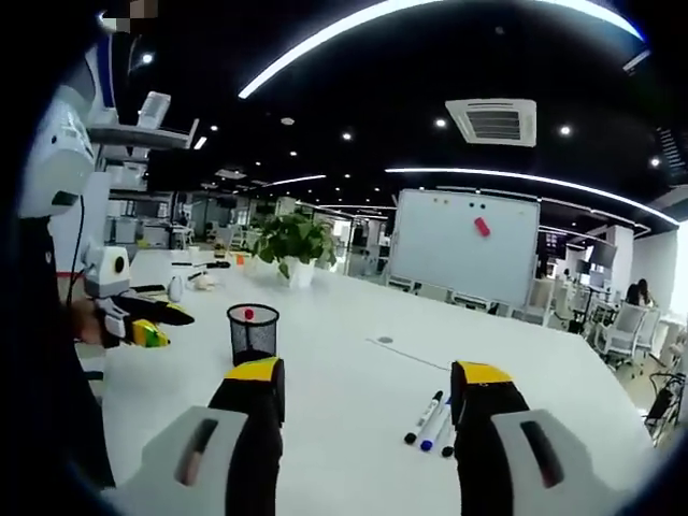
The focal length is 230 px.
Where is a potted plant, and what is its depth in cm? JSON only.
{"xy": [292, 241], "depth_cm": 81.9}
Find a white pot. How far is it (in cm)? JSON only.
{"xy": [299, 271], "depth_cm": 90.7}
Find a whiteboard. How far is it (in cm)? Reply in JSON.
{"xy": [441, 249], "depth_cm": 133.0}
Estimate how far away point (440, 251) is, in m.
1.333
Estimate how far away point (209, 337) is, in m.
0.384
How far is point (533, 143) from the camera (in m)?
1.834
